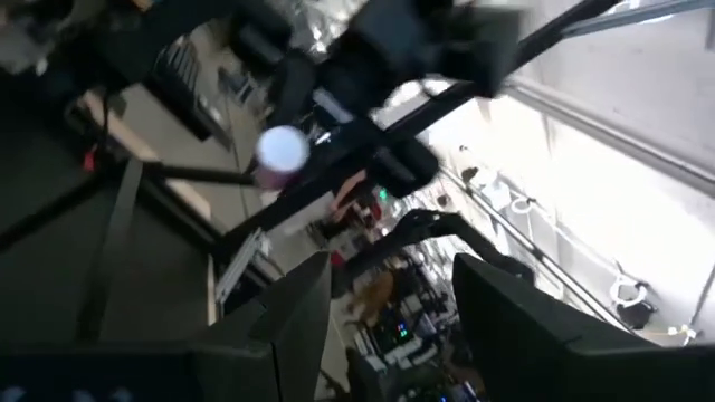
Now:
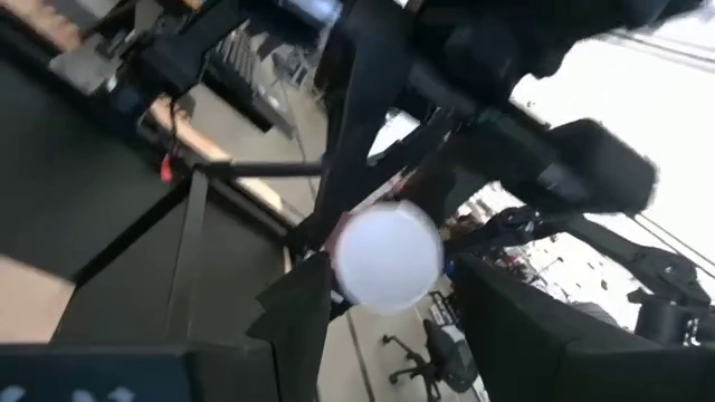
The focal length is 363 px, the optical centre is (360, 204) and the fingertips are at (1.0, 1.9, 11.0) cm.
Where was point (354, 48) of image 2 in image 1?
[287, 76]
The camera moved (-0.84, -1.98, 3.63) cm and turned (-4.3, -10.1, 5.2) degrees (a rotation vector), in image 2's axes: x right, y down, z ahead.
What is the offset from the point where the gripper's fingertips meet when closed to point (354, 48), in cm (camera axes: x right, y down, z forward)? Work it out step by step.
Match in image 1: (287, 76)
Lens distortion: small, but the parallax is too slight for a reliable depth
Depth by eye ≈ 11.7 cm
Right of the camera = (x - centre x) · depth / focal length = (354 - 360) · 11.7 / 363 = -0.2 cm
Down from the camera = (y - centre y) · depth / focal length = (48 - 204) · 11.7 / 363 = -5.0 cm
Offset = (right, down, depth) - fingertips = (-0.2, -5.0, 11.7) - (1.0, 1.9, 11.0) = (-1.2, -6.9, 0.7) cm
Between the fingers? no
